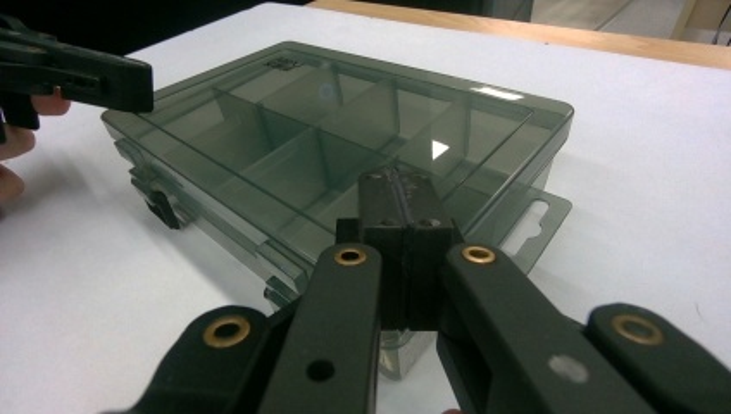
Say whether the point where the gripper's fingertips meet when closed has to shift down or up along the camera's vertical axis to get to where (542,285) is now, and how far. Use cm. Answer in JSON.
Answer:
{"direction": "down", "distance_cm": 2.6}

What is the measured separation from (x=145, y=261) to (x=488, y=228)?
0.167m

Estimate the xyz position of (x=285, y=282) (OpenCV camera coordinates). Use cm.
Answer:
(-2.5, 2.4, 11.8)

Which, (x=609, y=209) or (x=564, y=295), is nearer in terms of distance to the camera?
(x=564, y=295)

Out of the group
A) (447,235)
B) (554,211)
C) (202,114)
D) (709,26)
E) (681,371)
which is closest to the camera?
(681,371)

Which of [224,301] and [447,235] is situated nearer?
[447,235]

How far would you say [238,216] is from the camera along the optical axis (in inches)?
5.44

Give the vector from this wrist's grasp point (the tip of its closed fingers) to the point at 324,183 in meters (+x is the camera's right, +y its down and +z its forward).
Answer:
(-0.030, -0.019, 0.088)

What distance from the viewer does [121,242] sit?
202 mm

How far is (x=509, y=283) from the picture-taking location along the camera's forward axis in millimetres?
62

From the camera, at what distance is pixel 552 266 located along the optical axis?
160 millimetres

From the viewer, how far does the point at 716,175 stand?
18.7 centimetres

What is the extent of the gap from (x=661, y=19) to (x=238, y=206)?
2675 millimetres

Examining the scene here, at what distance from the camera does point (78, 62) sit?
17.8cm

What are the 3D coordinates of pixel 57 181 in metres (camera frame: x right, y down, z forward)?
(-0.211, -0.017, 0.255)

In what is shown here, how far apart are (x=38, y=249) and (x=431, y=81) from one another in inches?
9.27

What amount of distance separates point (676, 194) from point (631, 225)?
3.4 centimetres

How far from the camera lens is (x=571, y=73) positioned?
280 mm

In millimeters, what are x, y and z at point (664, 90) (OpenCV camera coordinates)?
(200, -77, 248)

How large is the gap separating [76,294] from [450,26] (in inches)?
17.06

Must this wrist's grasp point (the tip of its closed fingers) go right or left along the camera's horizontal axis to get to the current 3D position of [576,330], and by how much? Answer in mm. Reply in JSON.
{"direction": "right", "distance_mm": 21}

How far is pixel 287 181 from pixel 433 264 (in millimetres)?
117

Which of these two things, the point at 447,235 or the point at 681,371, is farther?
the point at 447,235

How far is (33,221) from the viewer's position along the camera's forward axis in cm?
22.6

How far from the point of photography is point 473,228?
0.373 ft

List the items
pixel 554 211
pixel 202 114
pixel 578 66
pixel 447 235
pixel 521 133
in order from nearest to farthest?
pixel 447 235, pixel 554 211, pixel 521 133, pixel 202 114, pixel 578 66

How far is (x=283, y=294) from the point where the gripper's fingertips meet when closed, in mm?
43
